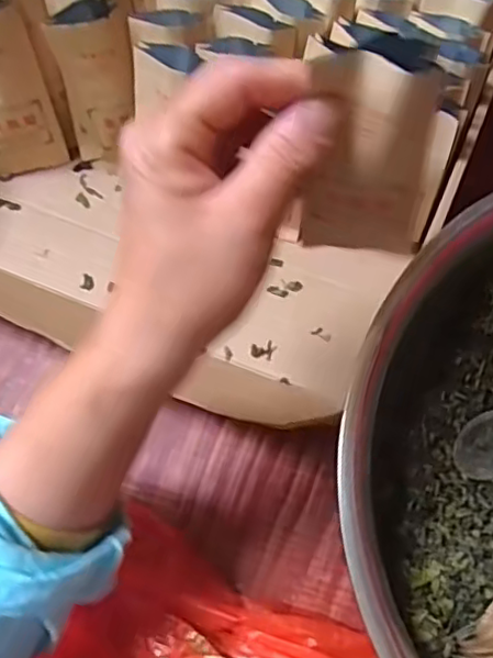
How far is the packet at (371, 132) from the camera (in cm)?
27.2
